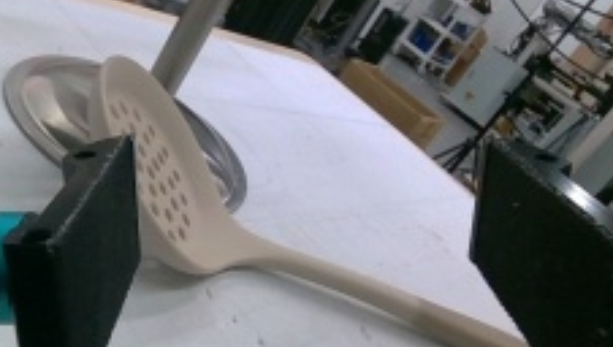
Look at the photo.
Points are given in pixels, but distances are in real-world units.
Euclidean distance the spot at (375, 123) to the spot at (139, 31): 29.9 cm
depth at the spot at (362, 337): 30.0 cm
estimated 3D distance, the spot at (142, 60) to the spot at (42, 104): 14.5 cm
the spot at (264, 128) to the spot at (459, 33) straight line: 415.8 cm
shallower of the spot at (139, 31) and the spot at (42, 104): the spot at (42, 104)
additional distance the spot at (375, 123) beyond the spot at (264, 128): 21.5 cm
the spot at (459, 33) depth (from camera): 433.9 cm
